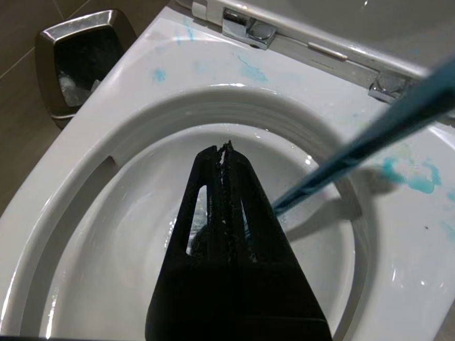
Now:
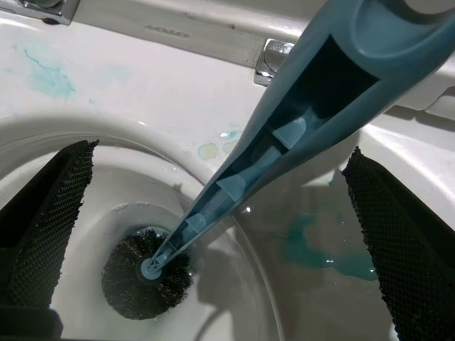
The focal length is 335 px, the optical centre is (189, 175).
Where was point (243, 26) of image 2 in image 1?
[378, 60]
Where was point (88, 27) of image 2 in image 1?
[277, 53]
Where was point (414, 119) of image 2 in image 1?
[450, 125]
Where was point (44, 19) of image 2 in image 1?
[251, 44]
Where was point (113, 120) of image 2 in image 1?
[287, 98]
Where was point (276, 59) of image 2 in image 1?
[384, 83]
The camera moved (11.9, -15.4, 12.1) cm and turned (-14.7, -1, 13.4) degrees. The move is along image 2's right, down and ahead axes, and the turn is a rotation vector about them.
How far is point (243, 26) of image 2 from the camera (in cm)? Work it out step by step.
Same point in image 1: (378, 60)
Lens distortion: small
Without the rotation = (378, 60) rotated by (14.7, 1, -13.4) degrees = (368, -101)
Shift in y = -101 - 26 = -127 px
Pixels from centre = -101 - 175 = -276 px
Depth = (focal length * move down - pixels from centre * move ahead) / shift = (335 * (-15.4) - (-276) * 12.1) / (-127) = (-5159 - (-3339.6)) / (-127) = -1819.4 / (-127) = 14.3 cm
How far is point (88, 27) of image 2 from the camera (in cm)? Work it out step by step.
Same point in image 1: (277, 53)
Lens distortion: small
Without the rotation = (277, 53) rotated by (14.7, 1, -13.4) degrees = (251, -79)
Shift in x = 251 - 88 = 163 px
Pixels from centre = 251 - 189 = 62 px
Depth = (focal length * move right - pixels from centre * move ahead) / shift = (335 * 11.9 - 62 * 12.1) / 163 = (3986.5 - 750.2) / 163 = 3236.3 / 163 = 19.9 cm
